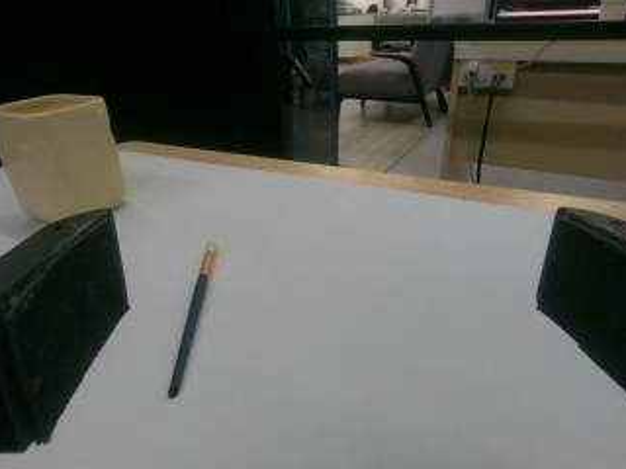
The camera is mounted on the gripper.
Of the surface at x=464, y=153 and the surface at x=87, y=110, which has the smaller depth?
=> surface at x=87, y=110
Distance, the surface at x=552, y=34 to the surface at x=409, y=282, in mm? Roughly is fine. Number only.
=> 983
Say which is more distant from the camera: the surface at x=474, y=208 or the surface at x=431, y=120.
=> surface at x=431, y=120
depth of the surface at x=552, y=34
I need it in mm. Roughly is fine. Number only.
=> 999
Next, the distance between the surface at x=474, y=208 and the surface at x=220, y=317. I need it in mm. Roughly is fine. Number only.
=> 266
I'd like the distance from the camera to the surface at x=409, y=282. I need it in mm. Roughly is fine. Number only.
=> 308
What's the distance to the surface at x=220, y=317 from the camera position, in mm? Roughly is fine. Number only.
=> 281
